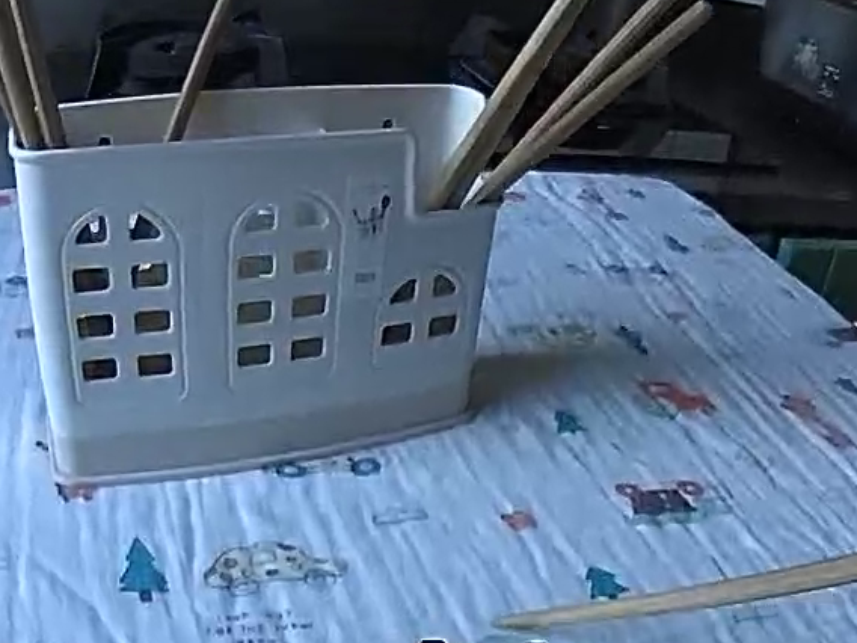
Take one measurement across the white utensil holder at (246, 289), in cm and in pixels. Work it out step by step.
Physical size: about 15.7 cm
Edges: (243, 90), (284, 458)
Apparent size = sqrt((284 - 243)^2 + (458 - 90)^2) = 370 px
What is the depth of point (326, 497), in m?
0.380
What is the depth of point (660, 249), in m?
0.656
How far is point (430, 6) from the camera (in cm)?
114.9
